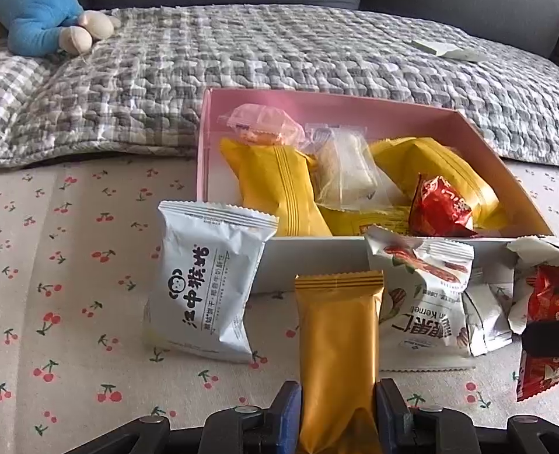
depth of point x=116, y=356

Point x=116, y=356 sits about 8.8 inches away.

Checking: how far is point x=41, y=210 from point x=446, y=320?

Roughly 12.3 inches in a straight line.

Give me the range from the camera to point x=232, y=48.

Depth: 19.0 inches.

Which is the far one, point x=446, y=320 or point x=41, y=210?

Probably point x=41, y=210.

Looking at this photo, what's the depth of point x=506, y=374?

It's 8.7 inches away.

How far into the scene is point x=285, y=143, counting from the camera?

It's roughly 12.5 inches from the lens.

